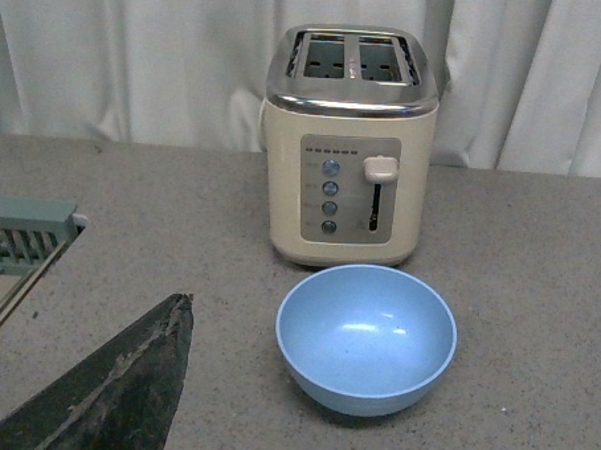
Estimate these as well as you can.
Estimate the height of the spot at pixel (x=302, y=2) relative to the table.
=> ~20.6 cm
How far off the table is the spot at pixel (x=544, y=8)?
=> ~22.0 cm
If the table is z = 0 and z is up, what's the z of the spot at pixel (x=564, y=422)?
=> ~0.0 cm
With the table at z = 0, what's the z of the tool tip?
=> ~26.4 cm
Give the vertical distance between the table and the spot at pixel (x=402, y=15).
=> ~20.3 cm
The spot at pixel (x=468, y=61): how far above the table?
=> ~15.8 cm
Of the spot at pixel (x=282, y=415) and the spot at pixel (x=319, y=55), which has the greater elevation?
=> the spot at pixel (x=319, y=55)
